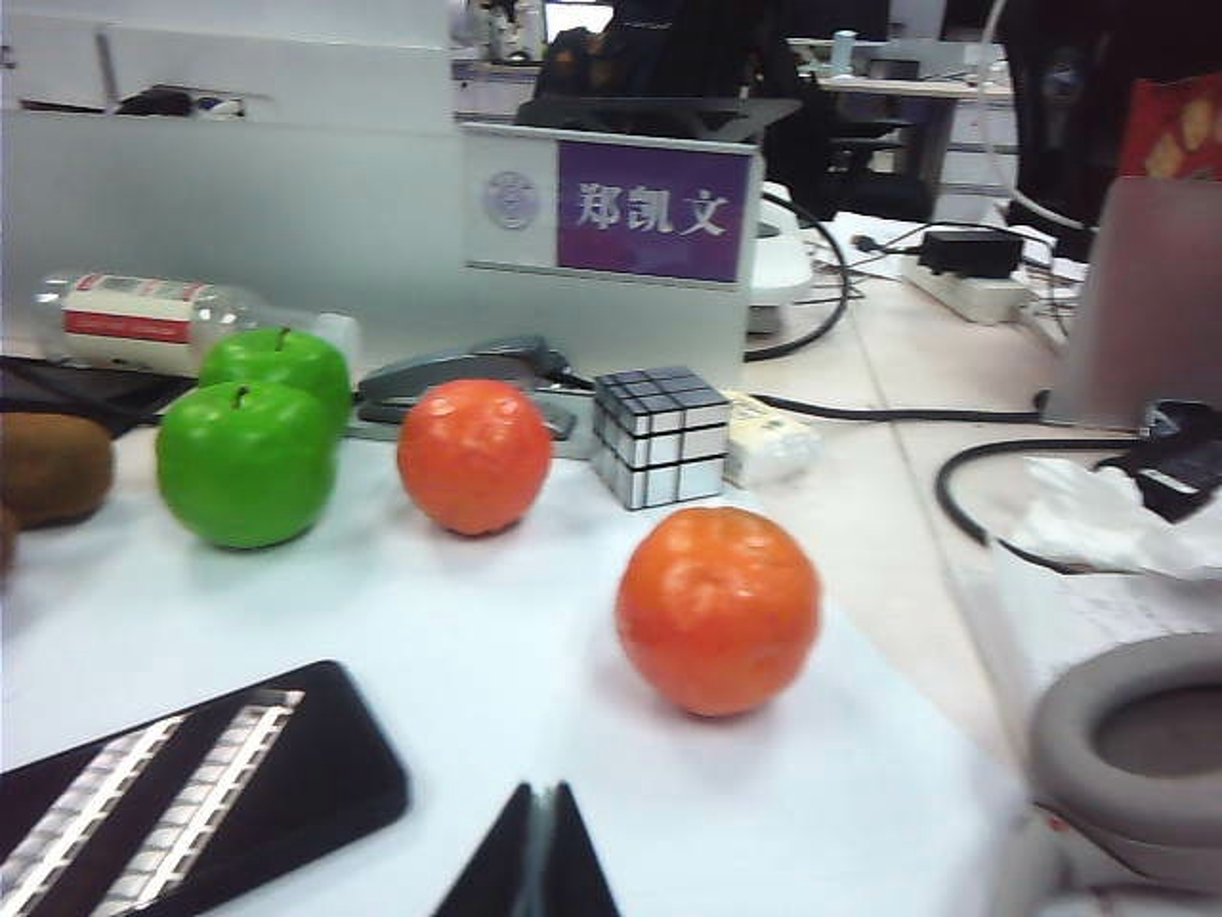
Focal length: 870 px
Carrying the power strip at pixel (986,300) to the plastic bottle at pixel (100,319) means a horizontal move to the left in the frame.
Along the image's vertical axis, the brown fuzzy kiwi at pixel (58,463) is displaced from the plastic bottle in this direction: down.
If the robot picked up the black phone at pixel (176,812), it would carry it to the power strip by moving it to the right in the frame.
